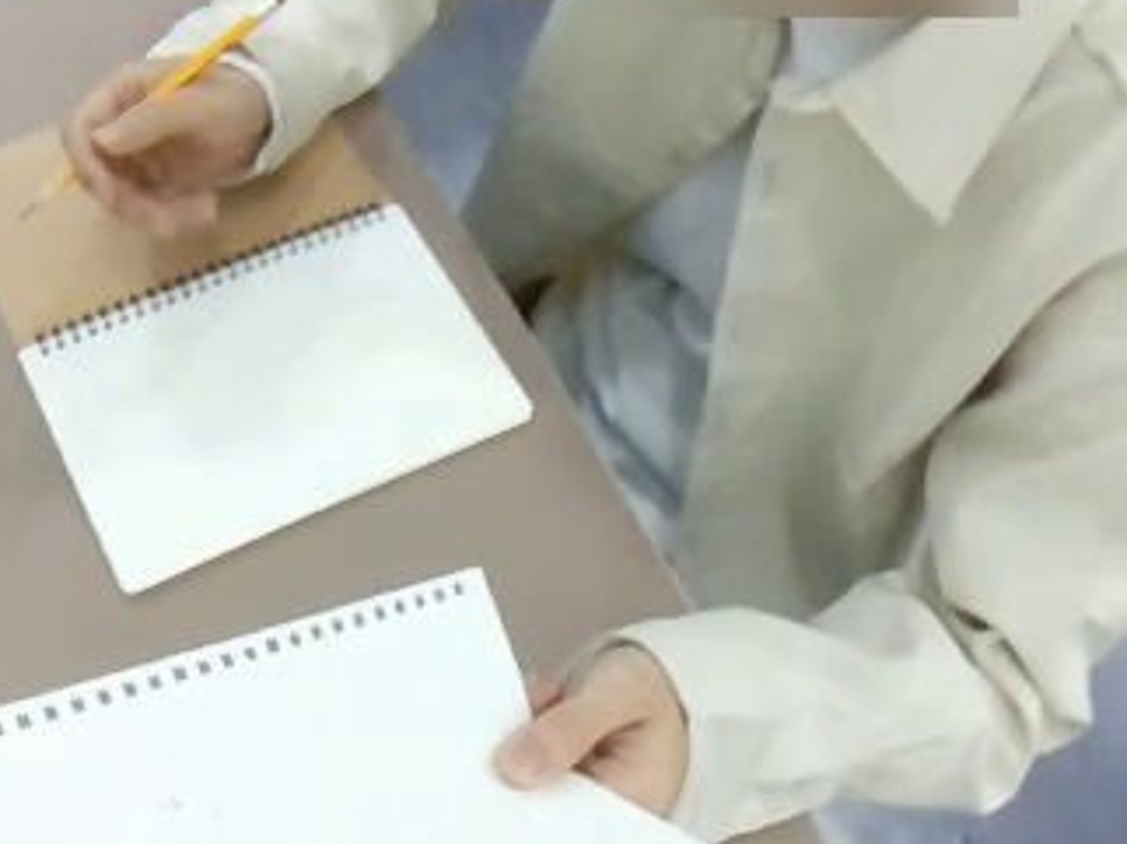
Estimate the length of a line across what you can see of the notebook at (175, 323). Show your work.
Actual span ≈ 20.6 cm
Opposite edges: (33, 386), (409, 222)
Apparent span = sqrt((409 - 33)^2 + (386 - 222)^2) = 410 px
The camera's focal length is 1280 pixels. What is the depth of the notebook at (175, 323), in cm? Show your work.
Distance from the camera = focal length * actual span / apparent span = 1280 * 20.6 / 410 = 64.3 cm
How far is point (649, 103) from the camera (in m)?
0.621
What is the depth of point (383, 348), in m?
0.605
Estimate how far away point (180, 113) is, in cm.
51.6
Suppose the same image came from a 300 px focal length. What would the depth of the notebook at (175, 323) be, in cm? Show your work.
Distance from the camera = focal length * actual span / apparent span = 300 * 20.6 / 410 = 15.1 cm
